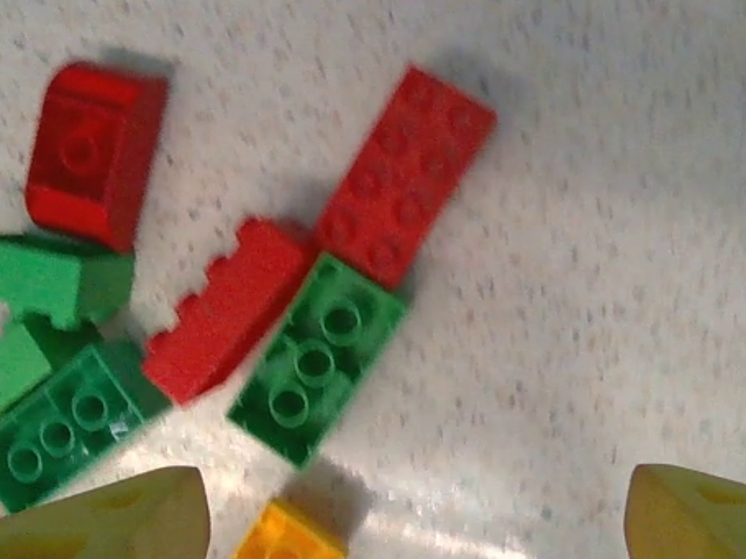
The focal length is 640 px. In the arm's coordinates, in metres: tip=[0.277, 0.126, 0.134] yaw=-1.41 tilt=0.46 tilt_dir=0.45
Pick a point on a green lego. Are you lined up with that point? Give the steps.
Green lego: at (343, 318)
Going straight down, the gripper lands at: (465, 357)
Offset right in the picture ≈ -0.037 m
Offset up in the picture ≈ 0.015 m
Picture right, in the arm's axes = (cos(yaw), sin(yaw)) = (cos(-1.41), sin(-1.41)) = (0.160, -0.987)
Picture up, in the arm's axes = (-sin(yaw), cos(yaw)) = (0.987, 0.160)
Move = offset right * picture right + offset up * picture up = -0.037 * (0.160, -0.987) + 0.015 * (0.987, 0.160) = (0.009, 0.039) m
Goal = tip + move = (0.277, 0.126) + (0.009, 0.039) = (0.286, 0.165) m
Length of the move = sqrt(0.009^2 + 0.039^2) = 0.040 m
Lined up (within 0.02 m)? 0.040 >= 0.02, so no
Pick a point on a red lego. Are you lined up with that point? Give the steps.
Red lego: at (102, 113)
Going straight down, the gripper lands at: (465, 357)
Offset right in the picture ≈ -0.115 m
Offset up in the picture ≈ 0.082 m
Picture right, in the arm's axes = (cos(yaw), sin(yaw)) = (cos(-1.41), sin(-1.41)) = (0.160, -0.987)
Picture up, in the arm's axes = (-sin(yaw), cos(yaw)) = (0.987, 0.160)
Move = offset right * picture right + offset up * picture up = -0.115 * (0.160, -0.987) + 0.082 * (0.987, 0.160) = (0.063, 0.127) m
Goal = tip + move = (0.277, 0.126) + (0.063, 0.127) = (0.340, 0.253) m
Length of the move = sqrt(0.063^2 + 0.127^2) = 0.142 m
Lined up (within 0.02 m)? 0.142 >= 0.02, so no
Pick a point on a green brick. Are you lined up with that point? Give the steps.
Green brick: at (12, 364)
Going straight down, the gripper lands at: (465, 357)
Offset right in the picture ≈ -0.145 m
Offset up in the picture ≈ 0.000 m
Picture right, in the arm's axes = (cos(yaw), sin(yaw)) = (cos(-1.41), sin(-1.41)) = (0.160, -0.987)
Picture up, in the arm's axes = (-sin(yaw), cos(yaw)) = (0.987, 0.160)
Move = offset right * picture right + offset up * picture up = -0.145 * (0.160, -0.987) + 0.000 * (0.987, 0.160) = (-0.023, 0.143) m
Goal = tip + move = (0.277, 0.126) + (-0.023, 0.143) = (0.254, 0.269) m
Length of the move = sqrt((-0.023)^2 + 0.143^2) = 0.145 m
Lined up (within 0.02 m)? 0.145 >= 0.02, so no
